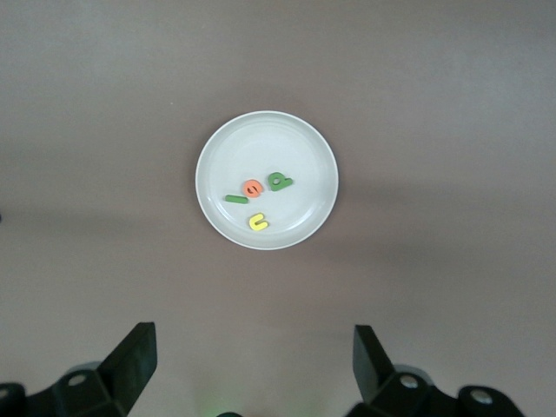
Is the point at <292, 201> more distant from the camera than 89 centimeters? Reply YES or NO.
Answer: NO
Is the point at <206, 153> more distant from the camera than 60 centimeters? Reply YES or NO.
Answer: NO
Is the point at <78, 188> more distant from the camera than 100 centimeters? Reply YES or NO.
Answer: NO
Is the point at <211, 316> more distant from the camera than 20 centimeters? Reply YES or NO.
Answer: YES
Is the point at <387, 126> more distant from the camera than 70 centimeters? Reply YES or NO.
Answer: NO
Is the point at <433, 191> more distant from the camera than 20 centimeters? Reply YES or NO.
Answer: YES
